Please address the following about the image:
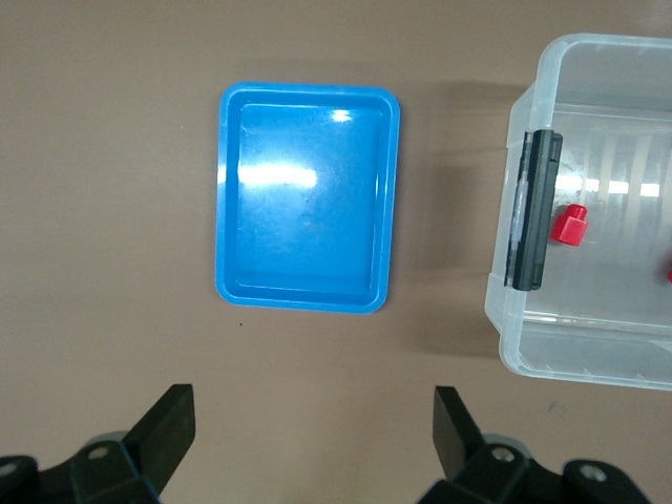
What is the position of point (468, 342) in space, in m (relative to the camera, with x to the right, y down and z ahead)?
(0.206, 0.137, 0.646)

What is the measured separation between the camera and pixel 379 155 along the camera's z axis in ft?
2.016

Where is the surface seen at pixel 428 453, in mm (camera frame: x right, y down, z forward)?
(149, 327, 672)

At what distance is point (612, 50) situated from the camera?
1.432ft

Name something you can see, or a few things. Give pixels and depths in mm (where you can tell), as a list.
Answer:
- clear box (545,351)
- blue tray (308,303): 626 mm
- red block (571,226): 578 mm

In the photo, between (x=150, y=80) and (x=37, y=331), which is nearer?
(x=150, y=80)

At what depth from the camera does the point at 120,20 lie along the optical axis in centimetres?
61.3

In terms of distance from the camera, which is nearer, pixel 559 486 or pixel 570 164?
pixel 559 486

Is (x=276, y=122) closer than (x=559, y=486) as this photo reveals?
No

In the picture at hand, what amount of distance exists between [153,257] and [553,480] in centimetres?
66.0

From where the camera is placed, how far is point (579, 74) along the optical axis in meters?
0.492

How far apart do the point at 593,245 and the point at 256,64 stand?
22.85 inches

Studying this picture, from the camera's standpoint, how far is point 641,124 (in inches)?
23.23

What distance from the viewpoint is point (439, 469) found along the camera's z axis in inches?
26.58

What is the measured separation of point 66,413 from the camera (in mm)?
698

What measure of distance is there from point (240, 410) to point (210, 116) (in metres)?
0.478

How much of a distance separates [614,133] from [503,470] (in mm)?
659

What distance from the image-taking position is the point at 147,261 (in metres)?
0.657
